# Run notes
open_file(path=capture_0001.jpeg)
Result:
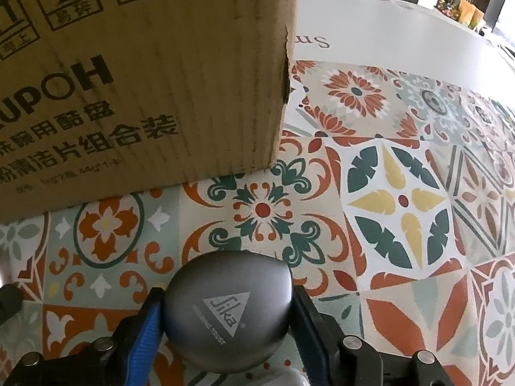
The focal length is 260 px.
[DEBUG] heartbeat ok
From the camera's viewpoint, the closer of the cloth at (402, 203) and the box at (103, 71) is the box.
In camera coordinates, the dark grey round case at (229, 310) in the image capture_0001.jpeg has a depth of 9 centimeters.
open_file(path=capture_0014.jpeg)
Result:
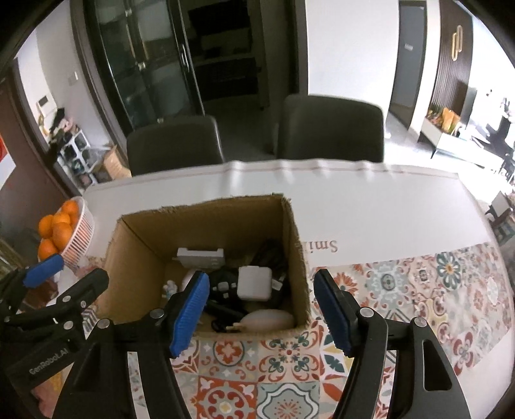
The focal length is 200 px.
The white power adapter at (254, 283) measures 4 centimeters across.
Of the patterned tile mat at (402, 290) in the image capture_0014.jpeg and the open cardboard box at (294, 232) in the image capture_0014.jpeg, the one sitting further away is the patterned tile mat.
